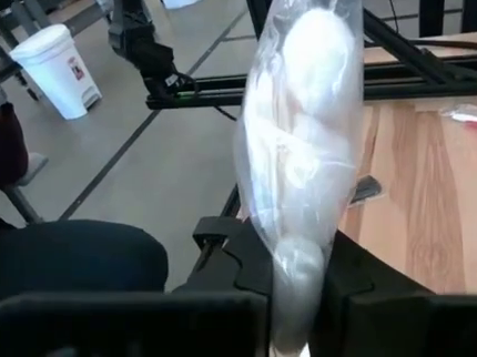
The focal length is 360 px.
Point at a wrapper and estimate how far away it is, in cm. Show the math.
Pixel: (297, 140)
Edges: (235, 156), (359, 156)
Apparent size = 359 - 235 = 124 px
True size: about 3.1 cm
Depth = focal length * true size / apparent size = 360 * 3.1 / 124 = 9.0 cm
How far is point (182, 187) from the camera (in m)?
1.793
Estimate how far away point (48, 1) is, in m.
3.337
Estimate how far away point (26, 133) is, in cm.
284.1
